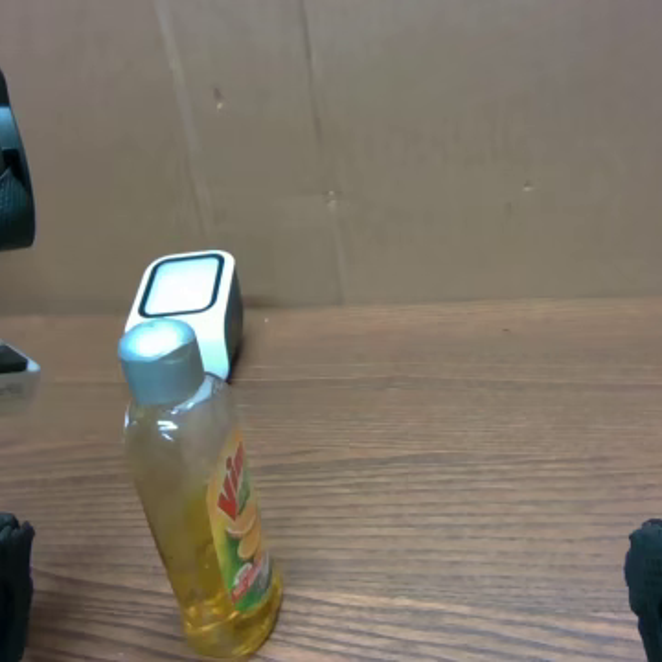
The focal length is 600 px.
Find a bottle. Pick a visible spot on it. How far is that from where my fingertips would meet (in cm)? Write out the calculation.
Where the fingertips would meet: pixel (342, 546), depth ≈ 9.5 cm
Bottle: pixel (184, 438), depth ≈ 24.1 cm
Forward = object depth − fingertip depth = 24.1 − 9.5 = 14.6 cm
Right of the fingertips ≈ -6.4 cm
Down from the fingertips ≈ 1.0 cm
Distance = √(forward² + right² + down²) = √(14.6² + (-6.4)² + 1.0²) = 16.0 cm
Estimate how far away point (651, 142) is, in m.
0.52
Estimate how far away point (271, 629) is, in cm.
29.1
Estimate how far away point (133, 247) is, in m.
0.69
